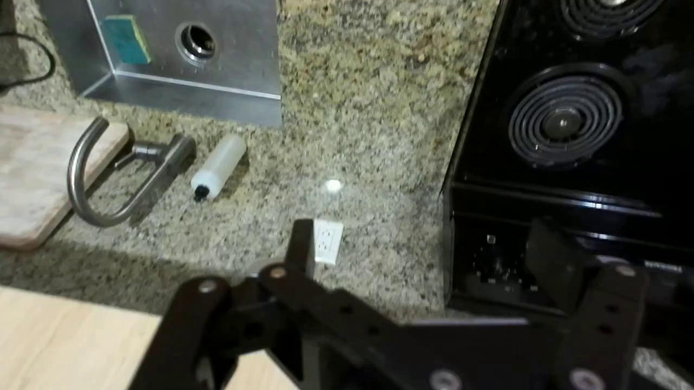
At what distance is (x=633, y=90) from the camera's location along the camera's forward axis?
2.185 ft

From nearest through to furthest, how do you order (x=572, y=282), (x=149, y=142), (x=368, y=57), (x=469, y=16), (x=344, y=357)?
(x=344, y=357) < (x=572, y=282) < (x=469, y=16) < (x=368, y=57) < (x=149, y=142)

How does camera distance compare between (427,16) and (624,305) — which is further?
(427,16)

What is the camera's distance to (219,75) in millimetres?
1000

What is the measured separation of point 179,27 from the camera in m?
0.93

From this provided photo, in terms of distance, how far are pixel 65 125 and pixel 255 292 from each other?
1153 mm

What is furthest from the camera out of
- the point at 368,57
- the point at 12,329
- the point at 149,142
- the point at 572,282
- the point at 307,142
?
the point at 149,142

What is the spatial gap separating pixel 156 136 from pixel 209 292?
3.371 ft

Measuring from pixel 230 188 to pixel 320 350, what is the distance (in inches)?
35.97

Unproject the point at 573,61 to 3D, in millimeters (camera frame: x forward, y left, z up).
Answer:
(655, -369, 221)

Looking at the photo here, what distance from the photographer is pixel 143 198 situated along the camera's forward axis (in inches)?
34.05

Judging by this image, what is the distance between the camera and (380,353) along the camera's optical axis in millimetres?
78

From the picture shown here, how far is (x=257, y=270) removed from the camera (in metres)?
0.80

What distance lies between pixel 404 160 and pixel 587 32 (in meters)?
0.42

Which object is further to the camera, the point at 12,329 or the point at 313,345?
the point at 12,329

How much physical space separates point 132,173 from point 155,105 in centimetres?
17.8

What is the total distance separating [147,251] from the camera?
81.3 centimetres

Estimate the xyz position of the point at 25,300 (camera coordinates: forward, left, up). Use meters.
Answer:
(0.393, 0.320, -0.104)

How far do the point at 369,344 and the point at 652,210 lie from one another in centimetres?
93.7

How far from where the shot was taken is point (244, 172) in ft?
3.31

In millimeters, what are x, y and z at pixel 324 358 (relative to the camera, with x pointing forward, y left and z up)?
(98, 6, -40)

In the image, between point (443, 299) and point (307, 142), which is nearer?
point (443, 299)

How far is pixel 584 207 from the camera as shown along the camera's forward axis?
2.655ft
